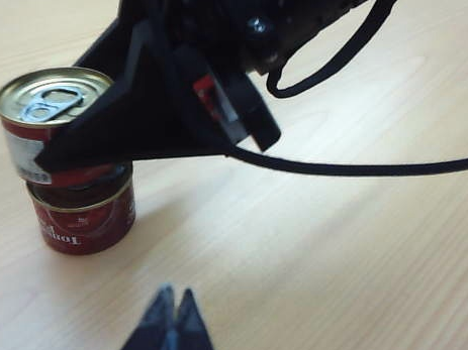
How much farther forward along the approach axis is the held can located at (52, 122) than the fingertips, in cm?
11.0 cm

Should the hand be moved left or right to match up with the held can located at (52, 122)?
left

